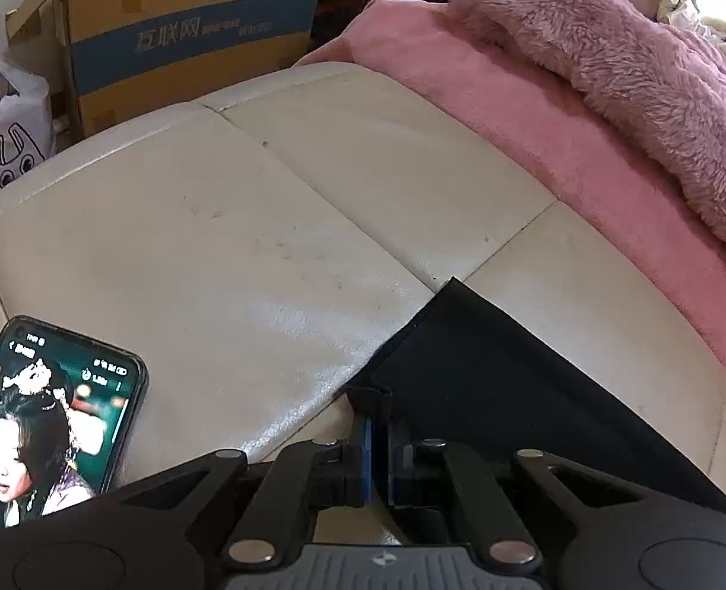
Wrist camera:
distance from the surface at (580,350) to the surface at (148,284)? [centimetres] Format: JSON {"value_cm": 23.2}
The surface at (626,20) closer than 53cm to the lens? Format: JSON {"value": true}
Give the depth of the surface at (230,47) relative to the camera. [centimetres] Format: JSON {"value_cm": 89.7}
